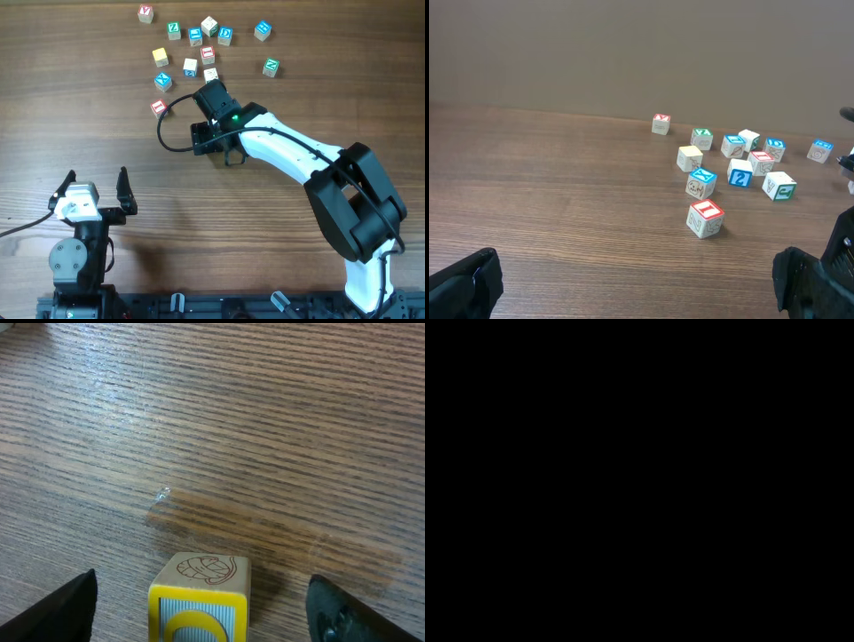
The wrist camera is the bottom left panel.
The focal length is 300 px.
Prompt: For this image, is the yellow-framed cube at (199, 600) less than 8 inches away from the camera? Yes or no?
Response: Yes

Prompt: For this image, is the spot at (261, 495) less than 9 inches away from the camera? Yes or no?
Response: Yes

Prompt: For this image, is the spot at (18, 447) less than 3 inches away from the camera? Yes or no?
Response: No

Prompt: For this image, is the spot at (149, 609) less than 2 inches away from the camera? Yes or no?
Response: No

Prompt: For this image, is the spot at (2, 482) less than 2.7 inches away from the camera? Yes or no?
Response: No

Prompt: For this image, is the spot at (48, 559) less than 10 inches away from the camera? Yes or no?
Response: Yes

